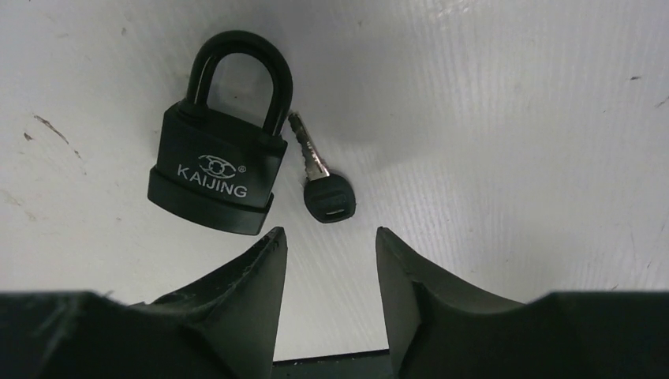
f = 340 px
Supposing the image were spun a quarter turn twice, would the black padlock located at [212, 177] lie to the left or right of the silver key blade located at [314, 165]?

Right.

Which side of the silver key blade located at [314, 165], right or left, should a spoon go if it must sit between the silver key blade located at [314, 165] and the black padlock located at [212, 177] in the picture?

Left.

